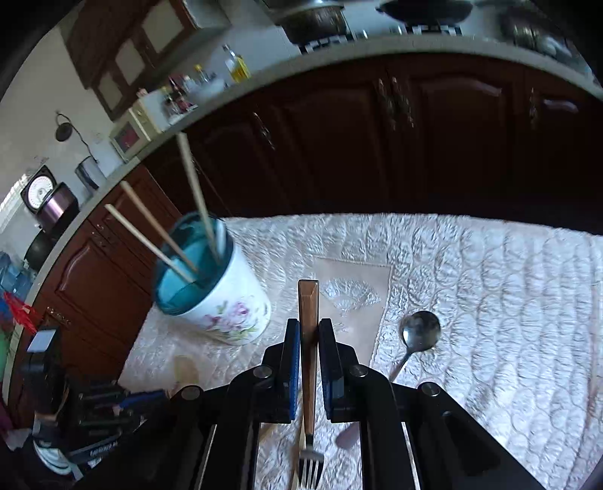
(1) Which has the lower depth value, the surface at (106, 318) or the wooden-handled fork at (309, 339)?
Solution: the wooden-handled fork at (309, 339)
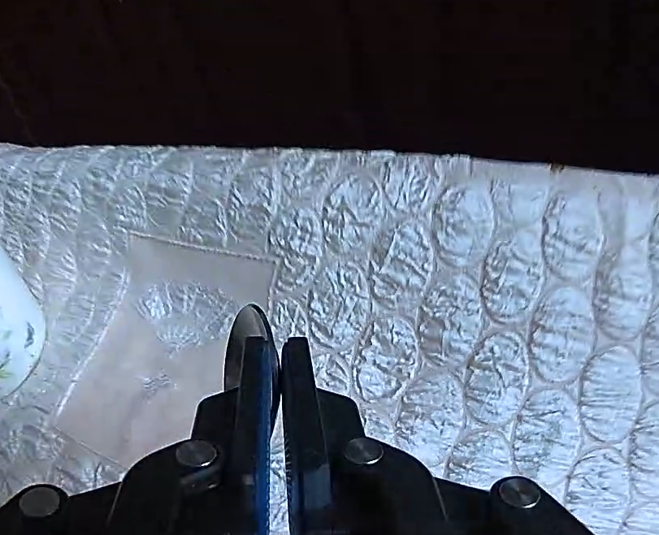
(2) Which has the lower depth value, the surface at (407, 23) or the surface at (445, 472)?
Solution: the surface at (445, 472)
